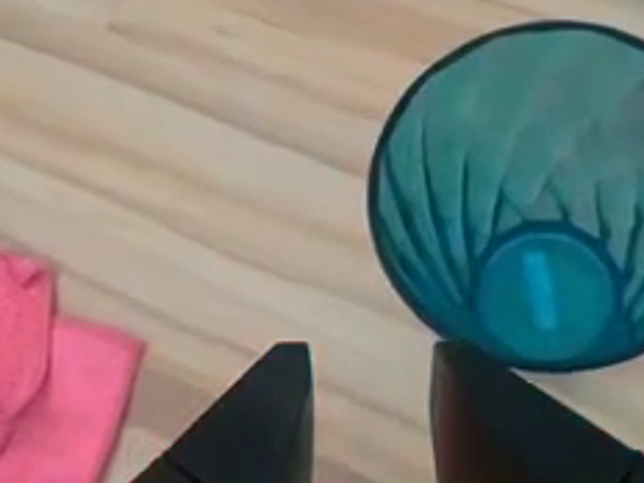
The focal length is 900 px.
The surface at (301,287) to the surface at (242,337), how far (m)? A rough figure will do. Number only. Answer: 0.03
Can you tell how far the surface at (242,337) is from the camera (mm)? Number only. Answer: 399
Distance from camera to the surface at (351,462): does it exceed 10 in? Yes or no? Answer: Yes
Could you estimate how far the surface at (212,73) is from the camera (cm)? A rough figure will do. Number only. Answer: 43
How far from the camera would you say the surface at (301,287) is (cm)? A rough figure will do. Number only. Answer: 40
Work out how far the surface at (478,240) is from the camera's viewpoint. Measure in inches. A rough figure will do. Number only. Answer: 14
